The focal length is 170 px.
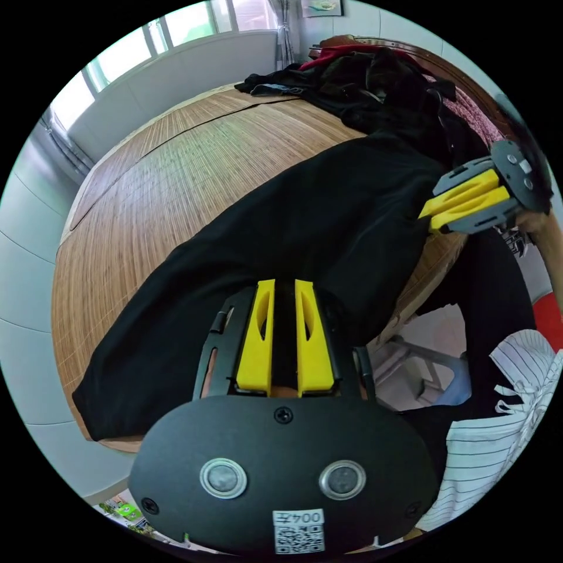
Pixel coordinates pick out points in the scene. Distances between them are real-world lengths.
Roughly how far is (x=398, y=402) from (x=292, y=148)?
51.96 inches

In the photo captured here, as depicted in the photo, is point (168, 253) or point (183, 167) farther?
point (183, 167)

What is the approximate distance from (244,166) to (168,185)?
208 millimetres

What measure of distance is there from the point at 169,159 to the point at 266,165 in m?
0.349

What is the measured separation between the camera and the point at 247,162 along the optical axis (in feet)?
1.040

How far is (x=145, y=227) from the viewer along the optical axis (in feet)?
0.936

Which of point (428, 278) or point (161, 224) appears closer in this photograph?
point (428, 278)

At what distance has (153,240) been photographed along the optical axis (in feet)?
0.899

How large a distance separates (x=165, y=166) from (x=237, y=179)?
0.985 ft

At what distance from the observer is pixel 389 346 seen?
0.769 meters

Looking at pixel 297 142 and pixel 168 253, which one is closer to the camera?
pixel 168 253

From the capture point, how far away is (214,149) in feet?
1.117

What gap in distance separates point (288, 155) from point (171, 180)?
0.305 metres

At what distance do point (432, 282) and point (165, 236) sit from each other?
0.526 meters

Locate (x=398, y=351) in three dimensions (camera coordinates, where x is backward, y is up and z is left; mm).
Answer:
(-652, -312, -548)

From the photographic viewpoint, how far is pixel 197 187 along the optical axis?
0.981ft

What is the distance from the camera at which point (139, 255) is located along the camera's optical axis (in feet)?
0.878

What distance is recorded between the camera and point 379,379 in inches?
24.39

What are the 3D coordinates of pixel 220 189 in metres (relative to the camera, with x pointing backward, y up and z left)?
(-0.294, 0.202, 0.132)

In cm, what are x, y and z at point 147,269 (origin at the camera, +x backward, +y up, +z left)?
(-25.8, 3.4, 26.9)

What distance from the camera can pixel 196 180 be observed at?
30.6 centimetres
